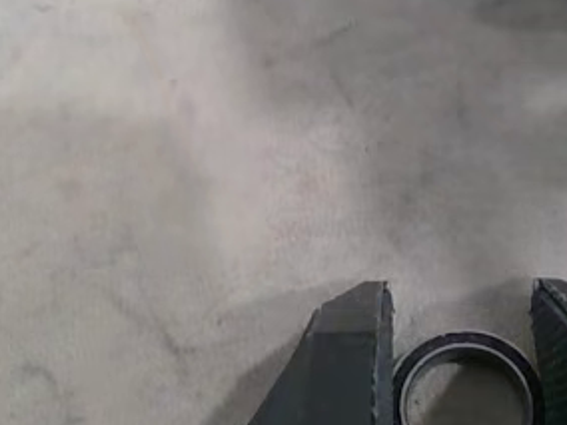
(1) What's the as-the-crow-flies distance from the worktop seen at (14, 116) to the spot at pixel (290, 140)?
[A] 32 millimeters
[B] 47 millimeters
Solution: B
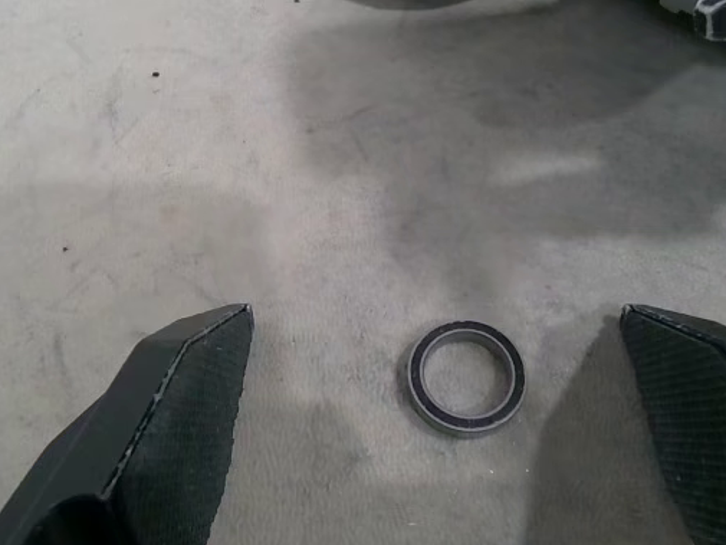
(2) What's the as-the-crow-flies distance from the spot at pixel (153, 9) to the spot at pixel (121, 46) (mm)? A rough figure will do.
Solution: 17 millimeters
